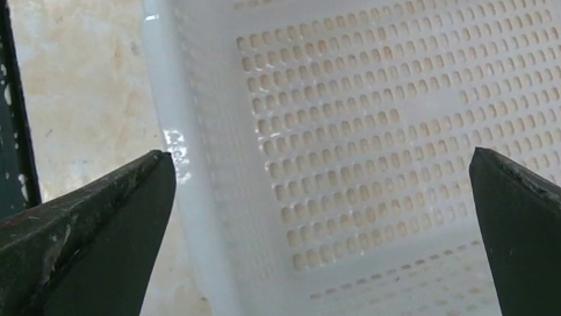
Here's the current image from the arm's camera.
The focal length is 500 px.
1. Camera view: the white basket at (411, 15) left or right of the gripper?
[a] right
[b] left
[a] right
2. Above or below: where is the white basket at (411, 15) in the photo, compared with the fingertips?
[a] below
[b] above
[b] above
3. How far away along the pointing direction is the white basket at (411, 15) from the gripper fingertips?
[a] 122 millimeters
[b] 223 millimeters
[b] 223 millimeters
